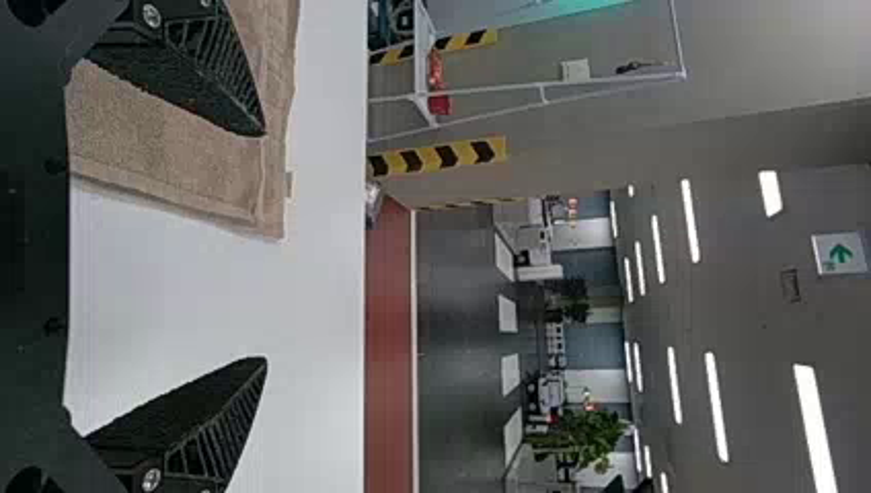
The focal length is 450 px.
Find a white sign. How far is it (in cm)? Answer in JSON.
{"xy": [839, 249], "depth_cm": 246.6}
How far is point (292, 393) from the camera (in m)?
0.415
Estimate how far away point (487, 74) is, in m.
2.272
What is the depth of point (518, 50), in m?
2.253
